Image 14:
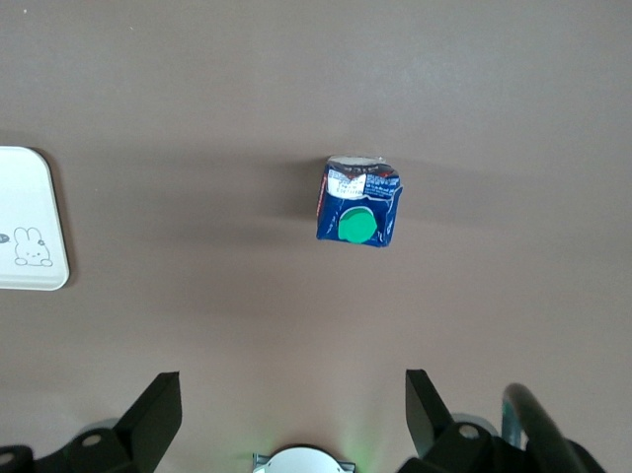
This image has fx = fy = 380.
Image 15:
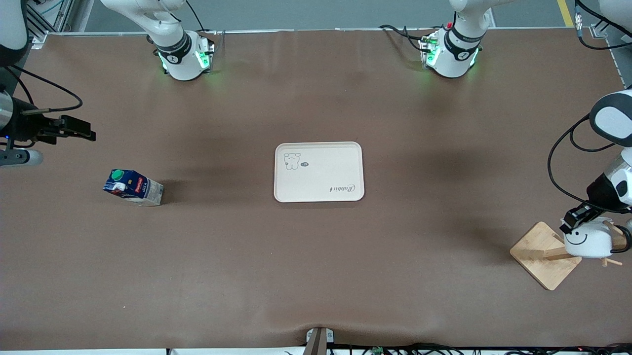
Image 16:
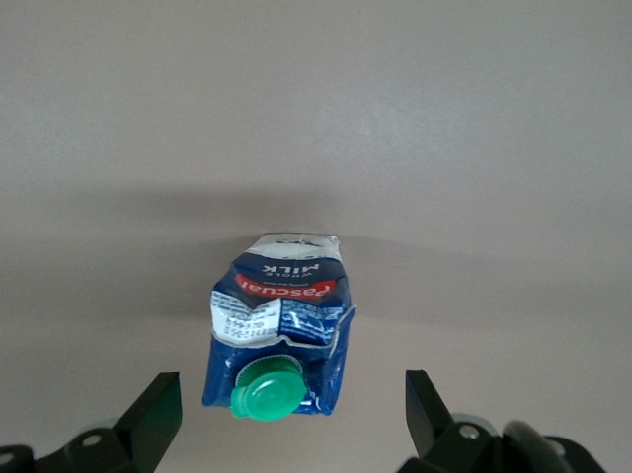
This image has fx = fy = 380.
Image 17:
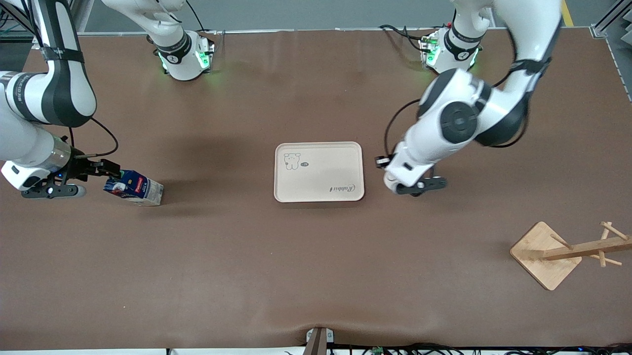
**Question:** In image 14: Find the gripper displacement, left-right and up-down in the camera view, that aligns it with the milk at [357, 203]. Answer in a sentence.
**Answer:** The planar move that aligns the end effector with the milk at [357, 203] is 4.8 cm right and 7.0 cm up.

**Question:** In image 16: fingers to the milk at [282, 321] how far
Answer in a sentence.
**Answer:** Distance from the claw tips to the milk at [282, 321] is estimated at 2.7 cm.

